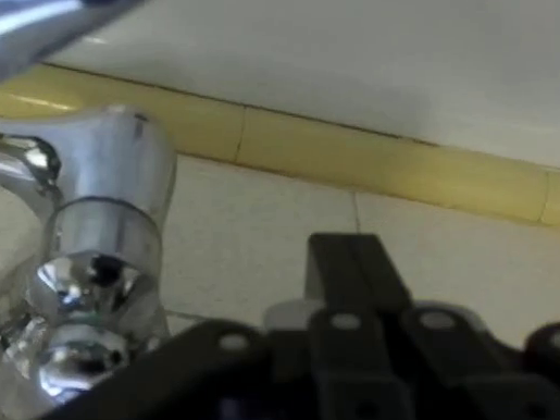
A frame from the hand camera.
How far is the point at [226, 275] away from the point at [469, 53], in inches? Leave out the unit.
5.6
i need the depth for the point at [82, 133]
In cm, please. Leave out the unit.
19.6
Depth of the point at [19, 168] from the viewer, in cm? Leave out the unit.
18.7
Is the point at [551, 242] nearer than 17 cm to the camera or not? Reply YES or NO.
NO
